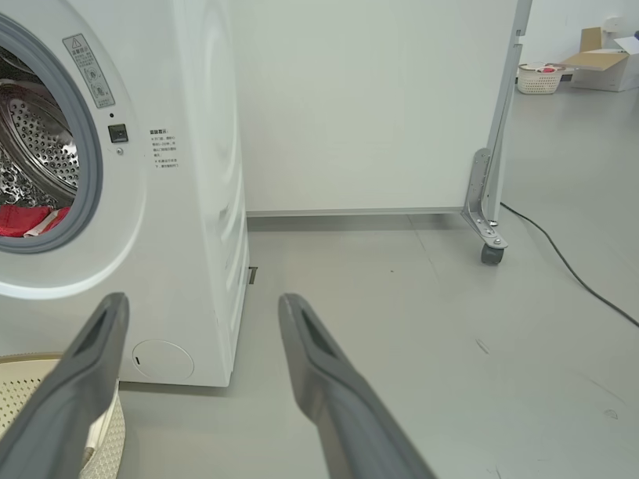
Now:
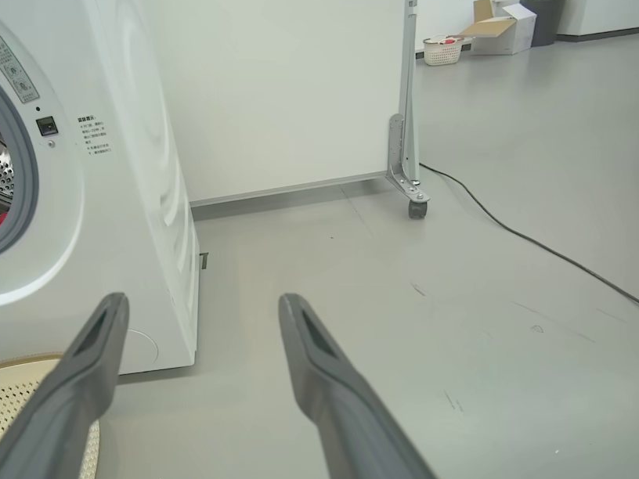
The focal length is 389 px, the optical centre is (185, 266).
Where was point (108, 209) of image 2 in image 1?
[166, 222]
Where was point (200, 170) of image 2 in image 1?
[261, 180]
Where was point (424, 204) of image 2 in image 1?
[500, 251]
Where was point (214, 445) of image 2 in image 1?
[238, 476]
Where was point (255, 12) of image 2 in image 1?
[345, 24]
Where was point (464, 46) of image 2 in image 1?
[565, 76]
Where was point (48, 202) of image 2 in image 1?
[108, 206]
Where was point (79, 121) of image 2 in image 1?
[151, 133]
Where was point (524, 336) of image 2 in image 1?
[594, 419]
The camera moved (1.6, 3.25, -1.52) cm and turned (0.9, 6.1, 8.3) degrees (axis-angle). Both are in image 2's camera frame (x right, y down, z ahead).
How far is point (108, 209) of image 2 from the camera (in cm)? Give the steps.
In image 1: (166, 222)
Lens distortion: small
With the camera's turn undone = (166, 222) rotated by (-0.9, -6.1, -8.3) degrees = (119, 234)
Parallax in y = 234 - 209 = 25 px
Pixels from centre = 234 - 266 = -32 px
Depth = (focal length * move down - pixels from centre * move ahead) / parallax = (389 * 3.25 - (-32) * (-1.52)) / 25 = (1264.25 - 48.64) / 25 = 1215.61 / 25 = 48.6 cm
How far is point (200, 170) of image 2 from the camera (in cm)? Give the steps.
In image 1: (261, 180)
Lens distortion: small
With the camera's turn undone = (261, 180) rotated by (-0.9, -6.1, -8.3) degrees = (206, 181)
Parallax in y = 181 - 170 = 11 px
Pixels from centre = 181 - 266 = -85 px
Depth = (focal length * move down - pixels from centre * move ahead) / parallax = (389 * 3.25 - (-85) * (-1.52)) / 11 = (1264.25 - 129.2) / 11 = 1135.05 / 11 = 103.2 cm
